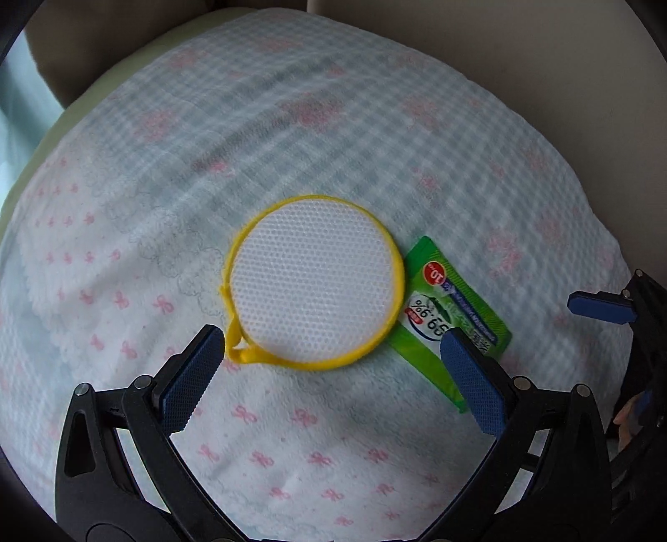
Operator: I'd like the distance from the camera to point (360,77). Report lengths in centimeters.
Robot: About 22.9 centimeters from the camera.
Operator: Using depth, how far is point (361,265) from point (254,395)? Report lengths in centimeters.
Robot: Roughly 11.0 centimeters in a straight line.
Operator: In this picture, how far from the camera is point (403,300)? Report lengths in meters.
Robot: It's about 0.159 meters away.
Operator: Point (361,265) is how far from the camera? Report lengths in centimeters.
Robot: It's roughly 15.1 centimeters from the lens.
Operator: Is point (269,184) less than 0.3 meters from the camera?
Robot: Yes
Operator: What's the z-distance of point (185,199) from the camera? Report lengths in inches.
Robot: Close to 6.7 inches.
